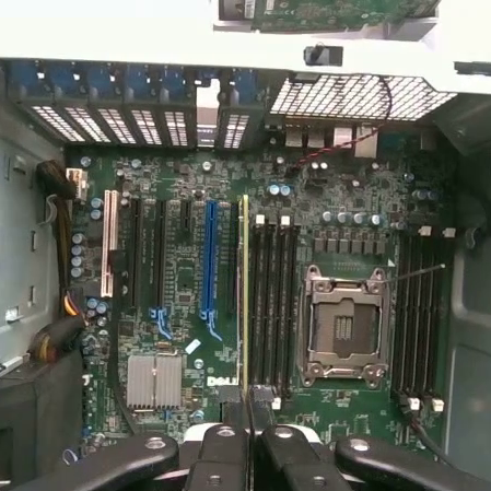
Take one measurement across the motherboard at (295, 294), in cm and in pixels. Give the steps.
Physical size ≈ 30.5 cm
Opposite edges: (85, 303), (448, 289)
Apparent size = √((448 − 85)² + (303 − 289)²) = 363 px
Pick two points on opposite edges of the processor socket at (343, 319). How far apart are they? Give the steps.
Physical size ≈ 8.2 cm
Opposite edges: (341, 377), (345, 280)
Apparent size = √((345 − 341)² + (377 − 280)²) = 97 px
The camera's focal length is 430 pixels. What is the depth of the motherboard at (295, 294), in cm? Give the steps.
Distance from the camera = focal length × physical size ÷ apparent size = 430 × 30.5 ÷ 363 = 36.1 cm
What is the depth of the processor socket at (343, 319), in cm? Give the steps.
Distance from the camera = focal length × physical size ÷ apparent size = 430 × 8.2 ÷ 97 = 36.4 cm
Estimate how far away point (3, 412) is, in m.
0.23
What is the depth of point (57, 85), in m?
0.24
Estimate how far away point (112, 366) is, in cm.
35.6
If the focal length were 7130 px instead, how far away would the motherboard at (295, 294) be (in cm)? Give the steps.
Distance from the camera = focal length × physical size ÷ apparent size = 7130 × 30.5 ÷ 363 = 599.1 cm
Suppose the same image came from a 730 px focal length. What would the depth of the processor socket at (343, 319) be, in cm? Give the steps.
Distance from the camera = focal length × physical size ÷ apparent size = 730 × 8.2 ÷ 97 = 61.7 cm
